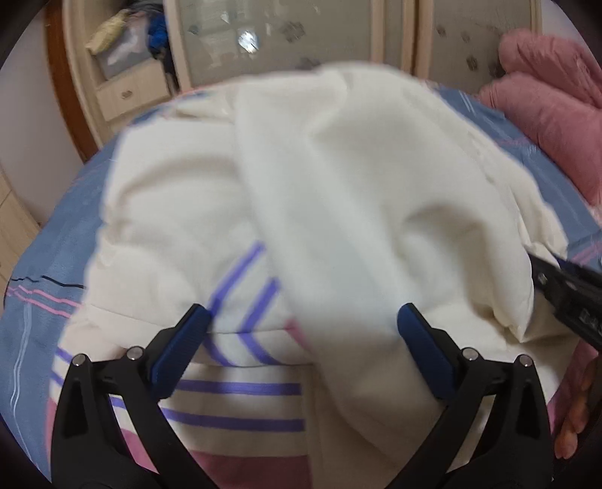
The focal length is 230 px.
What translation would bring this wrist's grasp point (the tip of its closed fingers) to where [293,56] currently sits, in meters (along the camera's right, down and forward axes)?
(-0.031, -0.735, 0.551)

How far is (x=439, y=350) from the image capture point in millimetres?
65

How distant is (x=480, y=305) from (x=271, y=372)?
5.22 inches

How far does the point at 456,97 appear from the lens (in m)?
0.52

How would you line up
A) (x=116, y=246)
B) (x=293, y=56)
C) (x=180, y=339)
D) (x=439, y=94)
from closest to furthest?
(x=180, y=339) → (x=116, y=246) → (x=439, y=94) → (x=293, y=56)

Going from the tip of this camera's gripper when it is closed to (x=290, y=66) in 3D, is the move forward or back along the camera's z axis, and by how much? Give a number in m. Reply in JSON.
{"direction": "forward", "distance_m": 0.583}

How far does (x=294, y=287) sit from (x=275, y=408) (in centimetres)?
6.2

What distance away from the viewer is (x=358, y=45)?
639mm

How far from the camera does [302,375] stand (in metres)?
0.10

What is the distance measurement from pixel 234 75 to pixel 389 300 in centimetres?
96.4

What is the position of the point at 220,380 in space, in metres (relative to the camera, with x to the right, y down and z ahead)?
(-0.042, 0.073, 0.099)

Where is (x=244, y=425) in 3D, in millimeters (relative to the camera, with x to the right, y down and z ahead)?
(-28, 89, 82)

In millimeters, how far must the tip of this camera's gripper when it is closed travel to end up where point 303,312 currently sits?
28

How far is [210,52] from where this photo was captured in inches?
24.38

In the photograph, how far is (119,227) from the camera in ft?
0.46

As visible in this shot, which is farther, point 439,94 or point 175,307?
point 439,94

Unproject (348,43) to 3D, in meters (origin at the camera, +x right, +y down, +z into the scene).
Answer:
(0.180, -0.754, 0.638)

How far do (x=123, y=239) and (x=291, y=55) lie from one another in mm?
892

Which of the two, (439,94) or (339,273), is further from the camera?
(439,94)

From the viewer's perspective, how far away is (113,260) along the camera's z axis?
0.13 metres

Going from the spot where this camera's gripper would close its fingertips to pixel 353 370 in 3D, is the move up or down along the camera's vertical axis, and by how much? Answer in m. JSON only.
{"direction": "down", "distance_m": 0.023}

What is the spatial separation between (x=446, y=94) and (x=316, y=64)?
496 millimetres

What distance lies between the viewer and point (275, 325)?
0.12 metres

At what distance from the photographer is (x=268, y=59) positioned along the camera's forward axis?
26.91 inches

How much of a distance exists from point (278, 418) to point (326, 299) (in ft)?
0.21

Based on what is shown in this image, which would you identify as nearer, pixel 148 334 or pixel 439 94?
pixel 148 334

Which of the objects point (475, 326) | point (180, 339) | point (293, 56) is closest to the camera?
point (180, 339)
